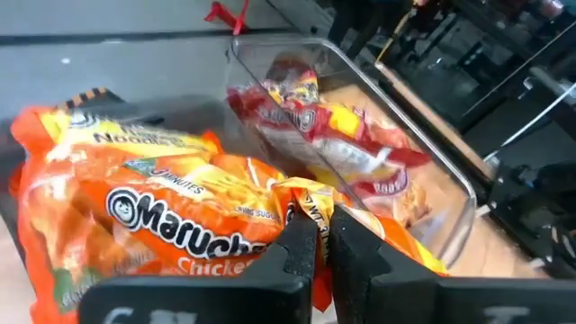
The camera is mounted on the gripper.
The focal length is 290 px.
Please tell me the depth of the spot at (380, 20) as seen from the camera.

197.5 cm.

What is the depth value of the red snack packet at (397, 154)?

22.2 cm.

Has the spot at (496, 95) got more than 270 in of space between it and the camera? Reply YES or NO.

NO.

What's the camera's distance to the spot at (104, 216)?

12.3 cm.

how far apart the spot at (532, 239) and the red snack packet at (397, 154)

39.9 cm.

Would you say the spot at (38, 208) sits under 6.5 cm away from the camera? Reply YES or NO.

NO.

